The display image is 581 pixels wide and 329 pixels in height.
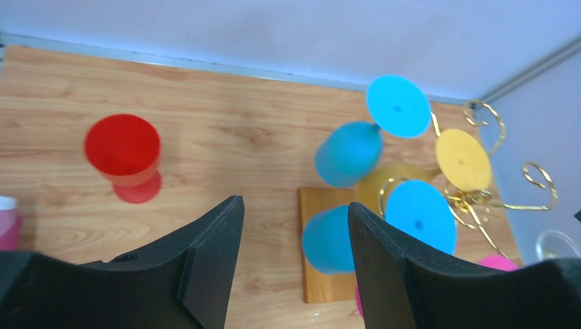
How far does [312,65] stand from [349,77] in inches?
4.55

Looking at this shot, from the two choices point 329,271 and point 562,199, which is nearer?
point 329,271

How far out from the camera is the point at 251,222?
542mm

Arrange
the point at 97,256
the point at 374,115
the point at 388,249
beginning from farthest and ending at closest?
the point at 97,256 > the point at 374,115 > the point at 388,249

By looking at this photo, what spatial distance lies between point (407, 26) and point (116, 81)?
1.914ft

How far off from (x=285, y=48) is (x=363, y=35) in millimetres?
168

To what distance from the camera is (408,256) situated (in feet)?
0.259

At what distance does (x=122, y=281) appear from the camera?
0.159 ft

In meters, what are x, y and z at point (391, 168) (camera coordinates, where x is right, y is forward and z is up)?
(0.129, 0.399, -0.001)

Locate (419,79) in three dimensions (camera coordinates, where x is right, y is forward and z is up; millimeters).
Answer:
(334, 792, 238)

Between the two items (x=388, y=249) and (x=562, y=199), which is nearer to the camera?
(x=388, y=249)

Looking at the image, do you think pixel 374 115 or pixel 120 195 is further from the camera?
pixel 120 195

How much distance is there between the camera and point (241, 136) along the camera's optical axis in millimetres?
596

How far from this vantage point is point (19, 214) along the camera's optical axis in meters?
0.426

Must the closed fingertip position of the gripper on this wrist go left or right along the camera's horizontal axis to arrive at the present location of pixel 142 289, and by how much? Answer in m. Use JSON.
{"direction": "left", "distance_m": 0.028}

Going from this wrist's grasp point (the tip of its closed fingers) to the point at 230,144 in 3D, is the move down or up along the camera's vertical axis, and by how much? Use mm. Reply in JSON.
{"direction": "up", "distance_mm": 64}

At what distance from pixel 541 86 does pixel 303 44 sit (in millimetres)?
649

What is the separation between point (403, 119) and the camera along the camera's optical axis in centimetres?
30.4

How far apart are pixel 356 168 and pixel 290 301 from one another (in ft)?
0.923

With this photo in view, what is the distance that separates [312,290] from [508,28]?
69.4cm

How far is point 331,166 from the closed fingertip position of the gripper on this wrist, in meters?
0.264

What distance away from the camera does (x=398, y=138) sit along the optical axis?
0.742 meters

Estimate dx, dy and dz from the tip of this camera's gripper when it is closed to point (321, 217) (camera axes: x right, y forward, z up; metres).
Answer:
(0.032, 0.209, -0.042)

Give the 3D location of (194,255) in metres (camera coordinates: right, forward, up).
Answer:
(-0.028, 0.080, -0.024)

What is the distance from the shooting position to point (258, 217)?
0.550 m

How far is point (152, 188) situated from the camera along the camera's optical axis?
0.495 metres

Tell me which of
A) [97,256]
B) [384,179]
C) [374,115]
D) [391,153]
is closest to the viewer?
[374,115]
